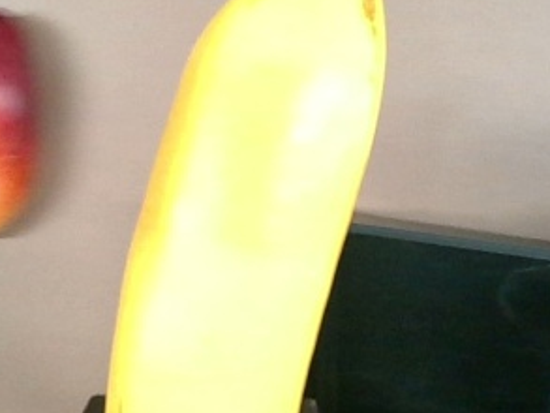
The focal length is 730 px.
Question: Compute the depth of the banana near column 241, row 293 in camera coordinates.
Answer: 0.123 m.

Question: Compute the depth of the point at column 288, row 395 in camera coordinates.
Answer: 0.132 m.

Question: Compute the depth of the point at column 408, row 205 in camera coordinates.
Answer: 0.414 m.

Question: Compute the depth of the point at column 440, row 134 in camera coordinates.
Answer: 0.409 m.

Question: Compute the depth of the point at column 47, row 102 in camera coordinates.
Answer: 0.394 m.

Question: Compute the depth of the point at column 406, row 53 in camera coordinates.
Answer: 0.401 m.

